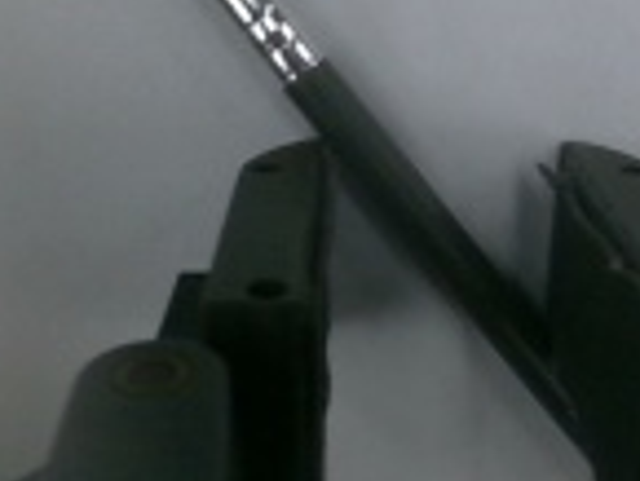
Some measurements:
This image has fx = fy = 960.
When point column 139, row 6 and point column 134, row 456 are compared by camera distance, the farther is point column 139, row 6.
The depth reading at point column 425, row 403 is 11.6 centimeters.
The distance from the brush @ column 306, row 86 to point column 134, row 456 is 5.4 centimeters.
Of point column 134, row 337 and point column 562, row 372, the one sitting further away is point column 134, row 337.
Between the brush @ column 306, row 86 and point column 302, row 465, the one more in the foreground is point column 302, row 465.
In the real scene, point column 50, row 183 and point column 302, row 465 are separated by 5.4 centimeters, point to point.
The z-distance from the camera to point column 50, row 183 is 11.2 centimeters.
